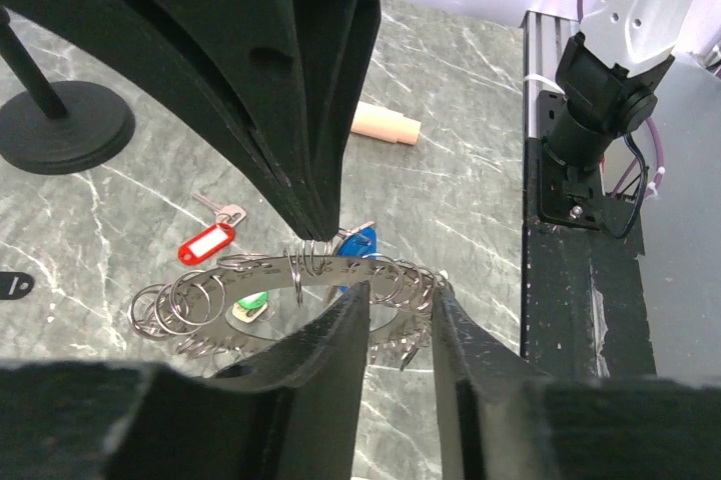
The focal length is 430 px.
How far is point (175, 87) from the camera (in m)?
0.091
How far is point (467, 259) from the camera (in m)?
0.403
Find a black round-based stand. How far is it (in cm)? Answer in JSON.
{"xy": [64, 124], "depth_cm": 39.0}
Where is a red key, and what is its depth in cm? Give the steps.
Location: (211, 240)
Endpoints: (180, 260), (232, 227)
Size in pixels = √((232 − 180)² + (260 − 227)²) = 62 px
Real size ≈ 5.0 cm
Depth = focal length × real size / size in pixels = 430 × 5.0 / 62 = 34.7 cm
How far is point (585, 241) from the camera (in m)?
0.431
